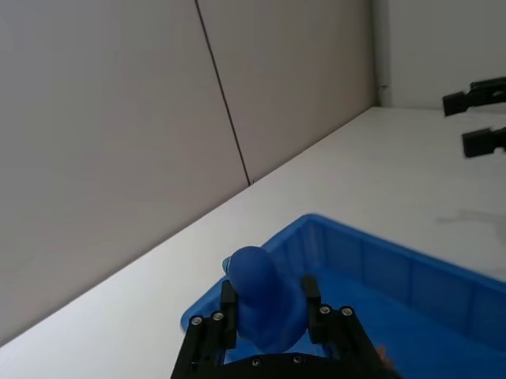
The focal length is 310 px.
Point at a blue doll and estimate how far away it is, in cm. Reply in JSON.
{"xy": [261, 296], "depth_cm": 15.1}
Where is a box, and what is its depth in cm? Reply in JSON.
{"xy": [411, 269], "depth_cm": 26.2}
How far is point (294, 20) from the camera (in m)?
0.557
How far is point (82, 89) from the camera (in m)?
0.373
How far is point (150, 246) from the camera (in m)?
0.471
